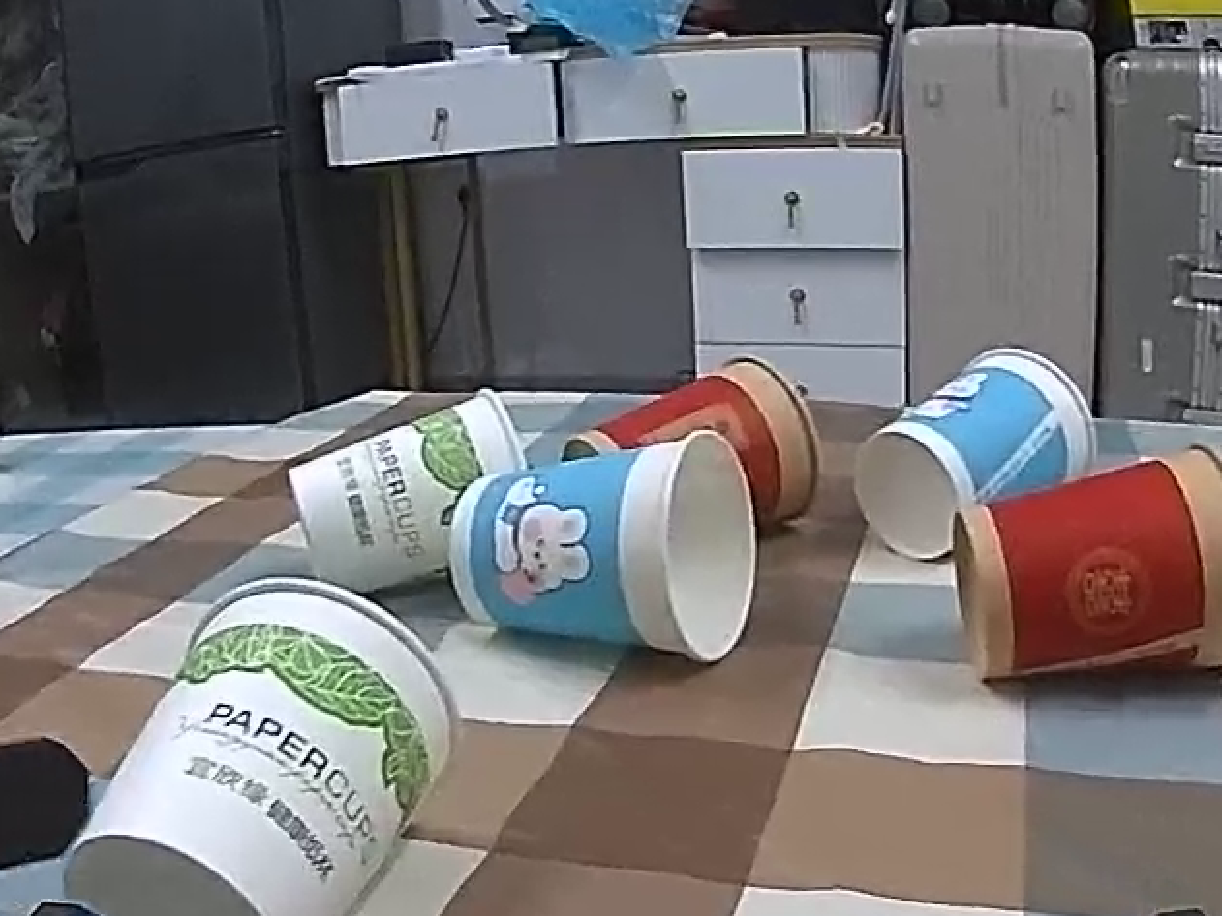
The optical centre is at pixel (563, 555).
**Give the position of the blue bunny cup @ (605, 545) in the camera frame (x right, y up, z backward), in cm.**
(-0.4, 1.5, -36.5)

